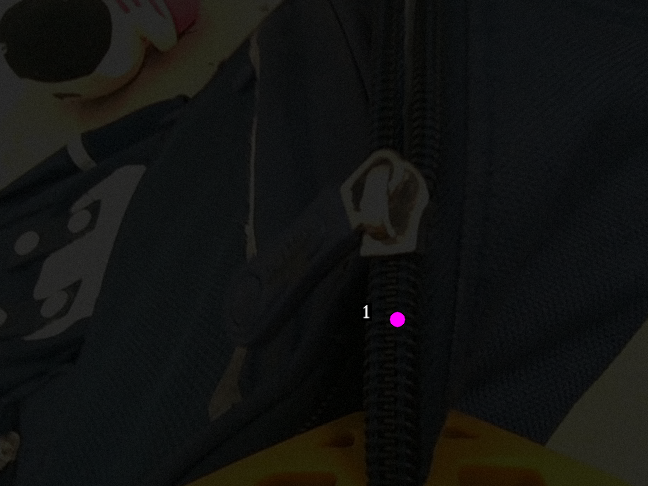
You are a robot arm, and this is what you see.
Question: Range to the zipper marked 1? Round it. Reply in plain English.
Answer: Roughly 7 cm.

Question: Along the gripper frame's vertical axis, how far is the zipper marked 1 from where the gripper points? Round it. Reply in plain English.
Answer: 3 cm up in the wrist view.

